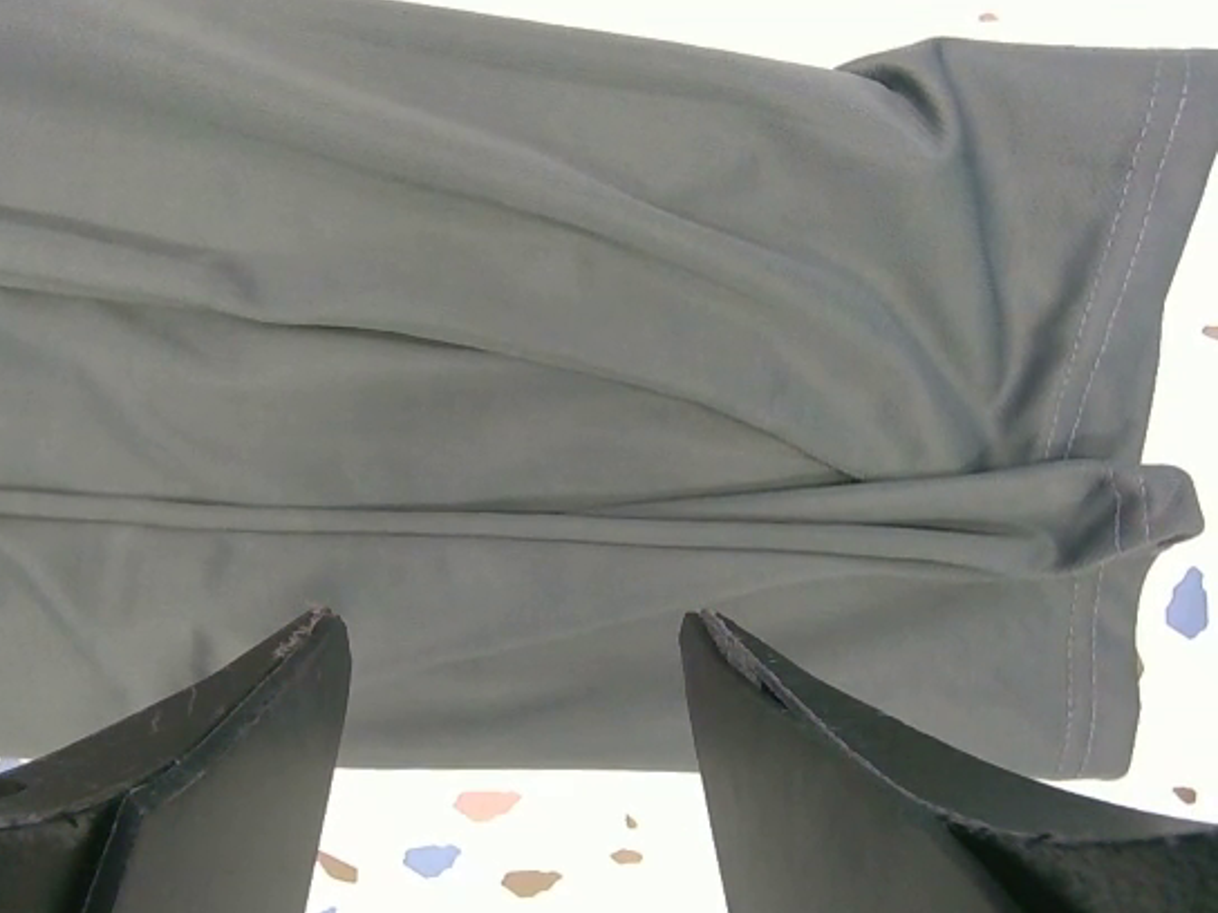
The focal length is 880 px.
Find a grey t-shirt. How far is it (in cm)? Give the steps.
Position in the image: (225, 303)
Endpoints: (479, 763), (502, 21)
Size in pixels = sqrt((502 - 479)**2 + (763 - 21)**2) = 742 px
Actual size ~ 20.3 cm
Distance = focal length * actual size / size in pixels = 880 * 20.3 / 742 = 24.1 cm
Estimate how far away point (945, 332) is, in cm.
23.6
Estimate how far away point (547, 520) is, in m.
0.247
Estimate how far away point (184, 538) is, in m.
0.243
